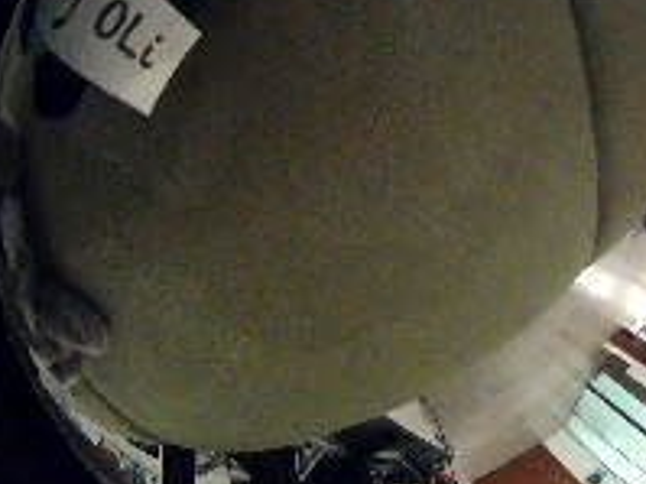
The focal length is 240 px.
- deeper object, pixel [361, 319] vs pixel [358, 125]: Pixel [361, 319]
